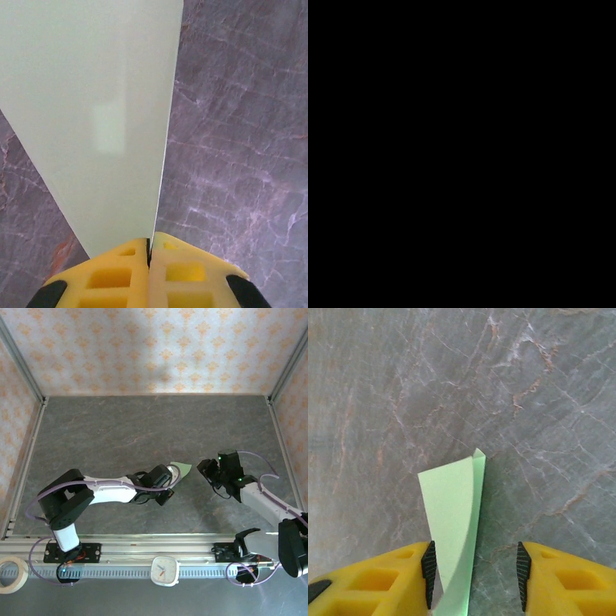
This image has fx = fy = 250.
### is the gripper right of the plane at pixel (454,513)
Yes.

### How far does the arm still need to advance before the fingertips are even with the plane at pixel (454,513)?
100 mm.

